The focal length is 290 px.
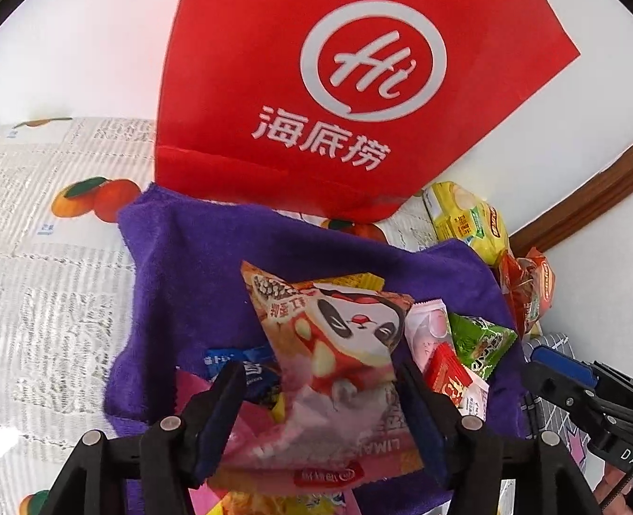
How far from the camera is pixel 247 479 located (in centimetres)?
8.0

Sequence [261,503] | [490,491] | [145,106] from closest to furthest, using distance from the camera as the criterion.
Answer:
[490,491]
[261,503]
[145,106]

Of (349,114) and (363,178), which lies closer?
(349,114)

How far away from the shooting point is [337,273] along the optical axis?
9.01 inches

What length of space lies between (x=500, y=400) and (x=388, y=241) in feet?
0.696

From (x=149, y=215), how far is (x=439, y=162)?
21.9 centimetres

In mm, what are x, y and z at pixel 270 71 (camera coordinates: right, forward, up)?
(-26, 136, 104)

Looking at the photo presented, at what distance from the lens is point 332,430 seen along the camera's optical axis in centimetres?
9.3

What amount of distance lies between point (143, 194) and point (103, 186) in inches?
1.69

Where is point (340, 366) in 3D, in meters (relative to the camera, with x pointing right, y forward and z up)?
(0.009, 0.104, -0.041)

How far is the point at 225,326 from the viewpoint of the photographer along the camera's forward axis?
17.3 centimetres

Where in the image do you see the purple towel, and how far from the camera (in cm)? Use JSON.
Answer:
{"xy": [175, 271], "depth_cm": 15.9}

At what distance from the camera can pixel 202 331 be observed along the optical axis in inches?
6.41

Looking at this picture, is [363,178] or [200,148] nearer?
[200,148]

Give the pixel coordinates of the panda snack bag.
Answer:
[326,341]

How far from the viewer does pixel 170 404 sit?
0.115m

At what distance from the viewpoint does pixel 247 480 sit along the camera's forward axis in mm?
80

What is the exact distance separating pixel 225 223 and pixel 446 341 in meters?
0.206

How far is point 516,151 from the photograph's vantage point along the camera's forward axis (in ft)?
1.133
